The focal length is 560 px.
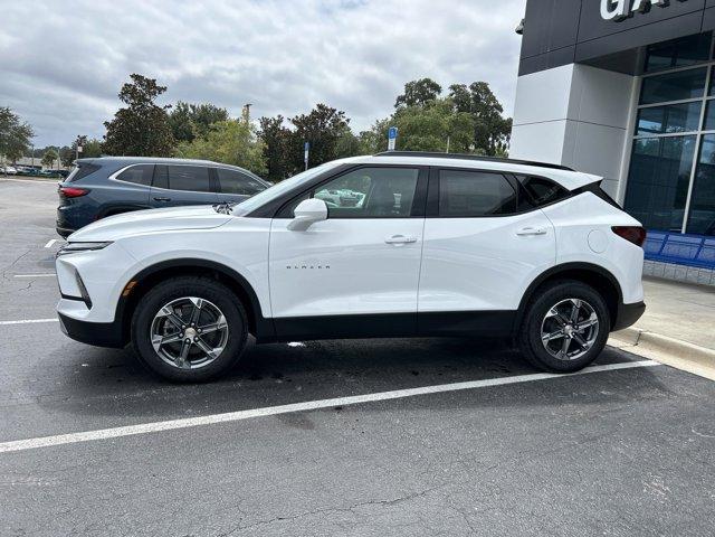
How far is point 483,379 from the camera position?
4.74 m

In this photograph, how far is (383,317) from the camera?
173 inches

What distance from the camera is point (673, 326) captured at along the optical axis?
6.61 metres

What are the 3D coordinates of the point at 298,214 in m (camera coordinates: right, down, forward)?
(-0.43, -0.40, 4.09)

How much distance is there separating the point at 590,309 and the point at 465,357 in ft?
3.99

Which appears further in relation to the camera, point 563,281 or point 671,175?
point 671,175

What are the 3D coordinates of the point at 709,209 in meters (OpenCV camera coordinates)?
(7.13, -1.19, 11.34)

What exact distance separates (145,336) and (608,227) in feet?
12.8

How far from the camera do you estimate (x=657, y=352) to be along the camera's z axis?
19.1 feet

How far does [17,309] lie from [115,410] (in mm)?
3418

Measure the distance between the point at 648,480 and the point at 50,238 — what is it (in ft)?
42.0

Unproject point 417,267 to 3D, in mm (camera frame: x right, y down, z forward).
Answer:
(471, -4, 4410)

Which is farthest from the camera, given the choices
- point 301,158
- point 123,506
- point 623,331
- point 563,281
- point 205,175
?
point 301,158

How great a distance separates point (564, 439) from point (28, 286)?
23.1 feet

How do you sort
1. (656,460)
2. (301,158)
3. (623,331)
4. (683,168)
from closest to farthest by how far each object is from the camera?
1. (656,460)
2. (623,331)
3. (683,168)
4. (301,158)

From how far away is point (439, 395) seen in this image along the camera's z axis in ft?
14.2

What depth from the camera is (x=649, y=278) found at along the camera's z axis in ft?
35.5

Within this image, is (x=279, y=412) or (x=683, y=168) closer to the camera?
(x=279, y=412)

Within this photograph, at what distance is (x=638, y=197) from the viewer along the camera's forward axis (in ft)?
42.6

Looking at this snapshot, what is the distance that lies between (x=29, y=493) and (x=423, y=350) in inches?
141

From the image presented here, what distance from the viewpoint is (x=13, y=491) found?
279cm

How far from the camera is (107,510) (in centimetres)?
268

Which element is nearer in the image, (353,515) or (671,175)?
(353,515)
